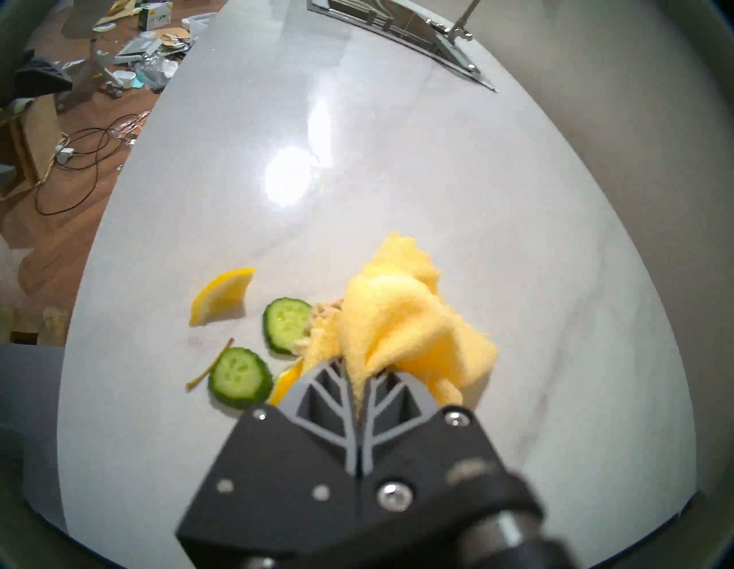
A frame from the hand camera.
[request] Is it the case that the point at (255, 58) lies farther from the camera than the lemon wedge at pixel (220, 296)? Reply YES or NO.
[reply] YES.
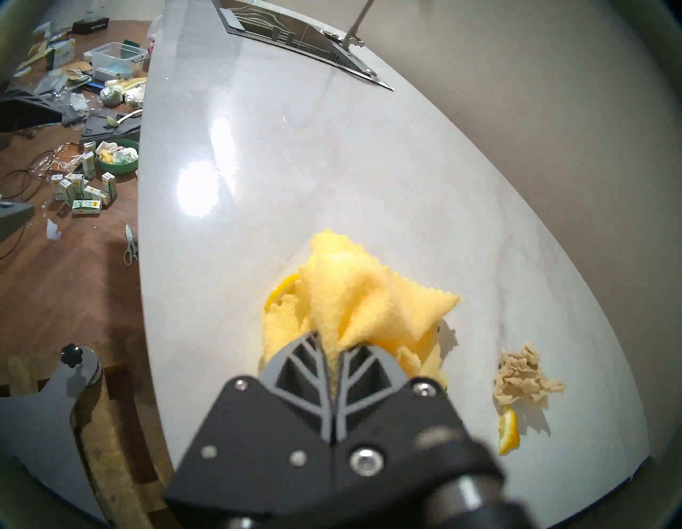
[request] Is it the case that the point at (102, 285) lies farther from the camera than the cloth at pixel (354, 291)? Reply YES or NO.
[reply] YES.
